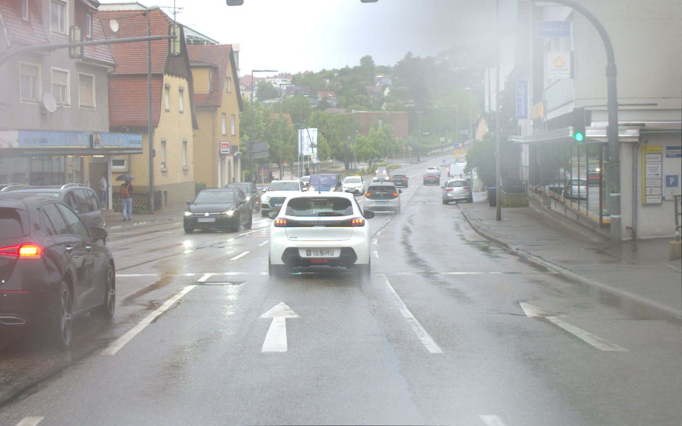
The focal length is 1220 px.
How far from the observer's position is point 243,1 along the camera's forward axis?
29.9m

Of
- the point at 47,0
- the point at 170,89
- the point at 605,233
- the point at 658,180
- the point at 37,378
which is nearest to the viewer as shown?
the point at 37,378

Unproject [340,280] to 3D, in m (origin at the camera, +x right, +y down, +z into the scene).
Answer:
(0.03, 1.15, 19.47)

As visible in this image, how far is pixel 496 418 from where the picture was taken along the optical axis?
8076mm

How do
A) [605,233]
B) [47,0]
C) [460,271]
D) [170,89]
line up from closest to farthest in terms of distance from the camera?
1. [460,271]
2. [605,233]
3. [47,0]
4. [170,89]

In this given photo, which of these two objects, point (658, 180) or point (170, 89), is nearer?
point (658, 180)

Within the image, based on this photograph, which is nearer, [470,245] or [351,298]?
[351,298]

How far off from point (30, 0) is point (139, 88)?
19.5 meters

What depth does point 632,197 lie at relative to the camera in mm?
28715

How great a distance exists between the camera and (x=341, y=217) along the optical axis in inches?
755

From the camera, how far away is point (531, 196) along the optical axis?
6558 centimetres

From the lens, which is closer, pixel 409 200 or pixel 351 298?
pixel 351 298

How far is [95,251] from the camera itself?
1063cm

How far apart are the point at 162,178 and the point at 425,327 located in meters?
48.2

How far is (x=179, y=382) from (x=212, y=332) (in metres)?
3.01

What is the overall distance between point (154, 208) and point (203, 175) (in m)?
11.9

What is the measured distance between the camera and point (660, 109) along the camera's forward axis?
3605 centimetres

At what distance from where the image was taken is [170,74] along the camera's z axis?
63.9m

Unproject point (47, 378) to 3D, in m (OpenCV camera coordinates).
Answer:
(-2.46, 1.42, 10.28)

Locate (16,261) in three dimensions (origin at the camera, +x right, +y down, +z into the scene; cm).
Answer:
(-277, 45, 1047)

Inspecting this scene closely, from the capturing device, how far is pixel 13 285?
10.4 meters

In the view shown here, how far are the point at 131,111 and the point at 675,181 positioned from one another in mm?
39335

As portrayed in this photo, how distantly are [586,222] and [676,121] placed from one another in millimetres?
4592
